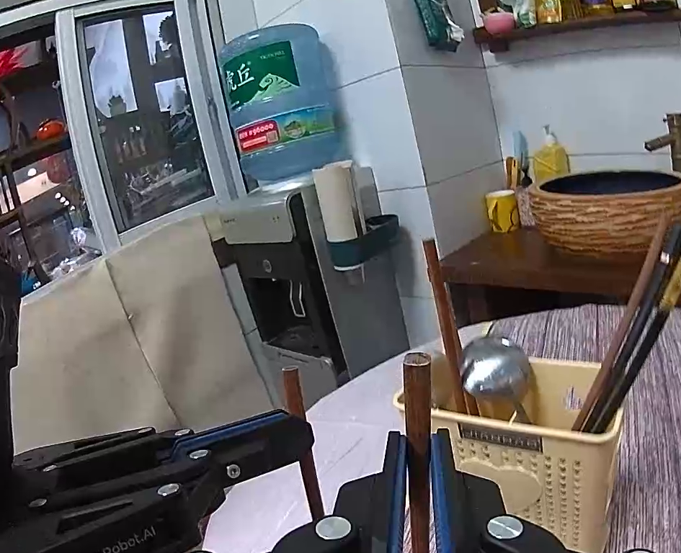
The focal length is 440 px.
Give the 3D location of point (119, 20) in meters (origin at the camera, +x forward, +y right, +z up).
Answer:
(0.983, -0.650, 0.726)

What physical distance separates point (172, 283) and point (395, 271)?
599 millimetres

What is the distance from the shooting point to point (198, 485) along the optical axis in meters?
0.119

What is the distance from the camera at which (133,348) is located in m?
1.037

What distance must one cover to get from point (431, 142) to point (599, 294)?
0.525 m

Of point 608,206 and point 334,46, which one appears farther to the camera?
point 334,46

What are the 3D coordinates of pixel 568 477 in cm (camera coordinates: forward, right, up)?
(20.3, 12.3, -11.1)

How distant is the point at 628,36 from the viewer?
2.749 feet

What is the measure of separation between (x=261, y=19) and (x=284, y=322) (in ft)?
3.044

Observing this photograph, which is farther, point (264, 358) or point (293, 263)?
point (264, 358)

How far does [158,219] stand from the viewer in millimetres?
1129

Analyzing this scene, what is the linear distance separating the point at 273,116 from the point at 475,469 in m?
0.913

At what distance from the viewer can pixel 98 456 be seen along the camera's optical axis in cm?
14.7

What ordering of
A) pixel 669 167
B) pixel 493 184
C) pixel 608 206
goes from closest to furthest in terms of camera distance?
pixel 608 206 → pixel 669 167 → pixel 493 184

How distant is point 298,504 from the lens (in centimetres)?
40.5

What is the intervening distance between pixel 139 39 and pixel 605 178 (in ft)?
4.298

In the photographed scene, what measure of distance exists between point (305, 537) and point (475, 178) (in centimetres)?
118.2

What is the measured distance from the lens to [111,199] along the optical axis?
3.386 feet

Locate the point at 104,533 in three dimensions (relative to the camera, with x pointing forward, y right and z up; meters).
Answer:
(0.083, -0.061, -0.058)

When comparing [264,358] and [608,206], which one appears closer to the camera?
[608,206]

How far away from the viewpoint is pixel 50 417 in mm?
879

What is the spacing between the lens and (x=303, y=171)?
41.91 inches

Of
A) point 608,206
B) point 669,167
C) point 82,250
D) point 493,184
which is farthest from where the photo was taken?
point 493,184
